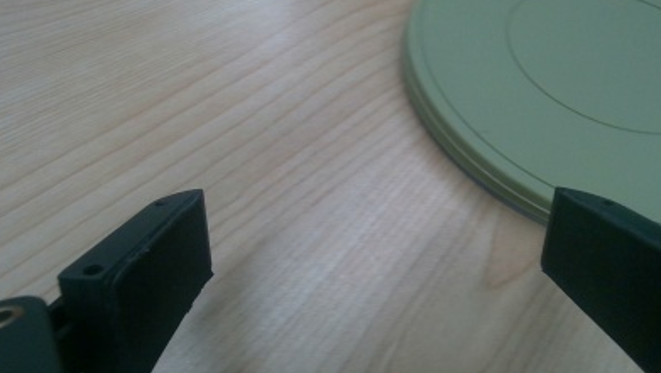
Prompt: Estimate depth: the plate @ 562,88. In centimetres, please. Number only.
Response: 14.0

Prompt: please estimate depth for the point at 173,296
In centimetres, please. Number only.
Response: 7.4

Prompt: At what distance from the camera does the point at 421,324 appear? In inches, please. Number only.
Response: 4.1

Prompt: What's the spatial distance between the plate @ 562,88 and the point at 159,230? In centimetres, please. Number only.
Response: 14.8

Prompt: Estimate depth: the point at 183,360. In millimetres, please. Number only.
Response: 100

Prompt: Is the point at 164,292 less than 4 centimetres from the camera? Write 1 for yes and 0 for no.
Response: 0

